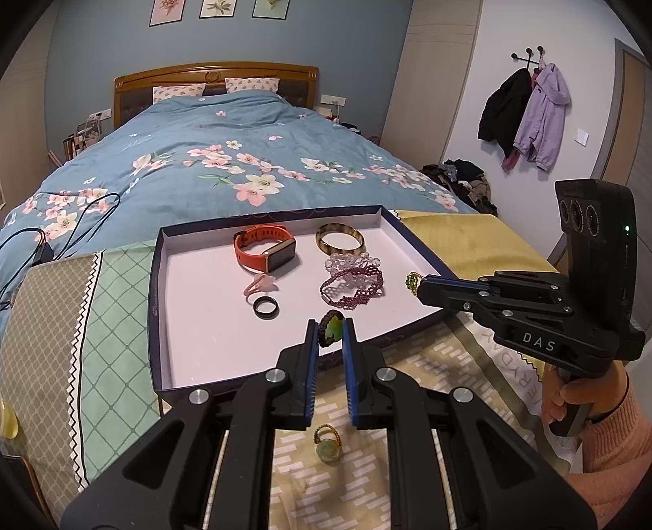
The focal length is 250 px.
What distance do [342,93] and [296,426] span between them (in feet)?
8.487

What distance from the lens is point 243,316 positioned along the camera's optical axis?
0.204 m

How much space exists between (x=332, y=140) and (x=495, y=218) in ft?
2.828

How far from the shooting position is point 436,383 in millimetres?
185

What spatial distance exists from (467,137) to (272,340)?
2.024 metres

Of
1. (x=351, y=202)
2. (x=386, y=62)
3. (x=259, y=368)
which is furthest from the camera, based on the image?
(x=386, y=62)

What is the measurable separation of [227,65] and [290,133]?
1204mm

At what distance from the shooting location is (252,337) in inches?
7.52

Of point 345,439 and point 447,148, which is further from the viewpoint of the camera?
point 447,148

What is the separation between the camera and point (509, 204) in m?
1.349

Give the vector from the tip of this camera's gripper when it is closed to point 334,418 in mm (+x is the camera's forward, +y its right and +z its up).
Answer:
(23, 4, -75)

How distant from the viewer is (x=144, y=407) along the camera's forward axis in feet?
0.394

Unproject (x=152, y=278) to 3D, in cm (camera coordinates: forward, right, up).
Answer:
(17.7, -15.2, -1.3)

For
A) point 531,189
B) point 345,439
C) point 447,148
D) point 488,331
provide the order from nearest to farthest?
point 345,439 → point 488,331 → point 531,189 → point 447,148

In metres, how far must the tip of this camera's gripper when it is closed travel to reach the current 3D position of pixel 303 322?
0.087

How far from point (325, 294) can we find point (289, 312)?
0.129ft

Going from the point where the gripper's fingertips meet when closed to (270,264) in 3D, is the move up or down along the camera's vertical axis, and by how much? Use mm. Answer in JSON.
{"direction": "up", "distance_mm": 33}

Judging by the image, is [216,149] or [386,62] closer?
[216,149]

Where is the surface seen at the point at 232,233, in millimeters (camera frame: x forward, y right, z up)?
(270, -110, 33)

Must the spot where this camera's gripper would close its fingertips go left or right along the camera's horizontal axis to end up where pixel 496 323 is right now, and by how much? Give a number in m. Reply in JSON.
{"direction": "right", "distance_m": 0.095}

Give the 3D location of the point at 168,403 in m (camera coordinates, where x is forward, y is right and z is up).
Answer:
(0.125, -0.109, -0.096)

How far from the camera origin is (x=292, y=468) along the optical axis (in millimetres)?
119

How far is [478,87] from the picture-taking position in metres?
1.290

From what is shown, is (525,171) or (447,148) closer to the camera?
(525,171)

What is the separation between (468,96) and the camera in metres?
1.408

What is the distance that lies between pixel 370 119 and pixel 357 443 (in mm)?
2749

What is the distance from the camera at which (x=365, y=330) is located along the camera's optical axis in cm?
21.9
